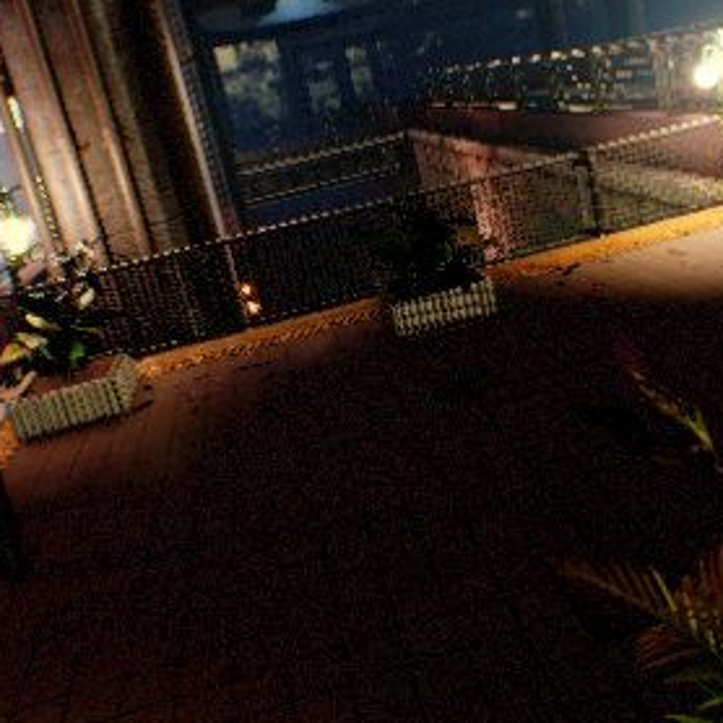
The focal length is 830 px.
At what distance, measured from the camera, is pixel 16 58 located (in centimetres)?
986

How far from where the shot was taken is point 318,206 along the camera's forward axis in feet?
211

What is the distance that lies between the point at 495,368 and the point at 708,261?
314cm

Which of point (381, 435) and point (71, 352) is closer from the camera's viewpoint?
point (381, 435)

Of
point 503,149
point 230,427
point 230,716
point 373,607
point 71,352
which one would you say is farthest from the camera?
point 503,149

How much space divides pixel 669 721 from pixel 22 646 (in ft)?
12.0

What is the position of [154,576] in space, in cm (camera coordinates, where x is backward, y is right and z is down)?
(-552, -130, 133)

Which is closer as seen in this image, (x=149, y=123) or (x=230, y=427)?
(x=230, y=427)

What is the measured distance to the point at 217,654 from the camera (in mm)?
4623

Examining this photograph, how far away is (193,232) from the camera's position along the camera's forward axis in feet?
37.9

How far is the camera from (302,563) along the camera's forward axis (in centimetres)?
523

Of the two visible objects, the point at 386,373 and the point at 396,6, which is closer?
the point at 386,373

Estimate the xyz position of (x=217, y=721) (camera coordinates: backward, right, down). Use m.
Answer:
(-4.15, -0.67, 1.67)

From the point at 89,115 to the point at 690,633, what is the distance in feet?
31.7

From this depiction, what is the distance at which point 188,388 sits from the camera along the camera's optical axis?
8.87 metres

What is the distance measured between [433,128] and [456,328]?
2321 cm

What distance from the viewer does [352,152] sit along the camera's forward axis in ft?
113

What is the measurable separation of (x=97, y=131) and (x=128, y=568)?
6.42 metres

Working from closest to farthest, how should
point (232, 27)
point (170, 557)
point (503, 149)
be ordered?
point (170, 557) < point (503, 149) < point (232, 27)

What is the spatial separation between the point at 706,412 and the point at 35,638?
14.9 feet

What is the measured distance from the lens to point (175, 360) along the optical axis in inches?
391

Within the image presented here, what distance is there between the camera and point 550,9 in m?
70.8

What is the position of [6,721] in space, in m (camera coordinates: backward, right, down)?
(-4.55, -1.80, 1.81)
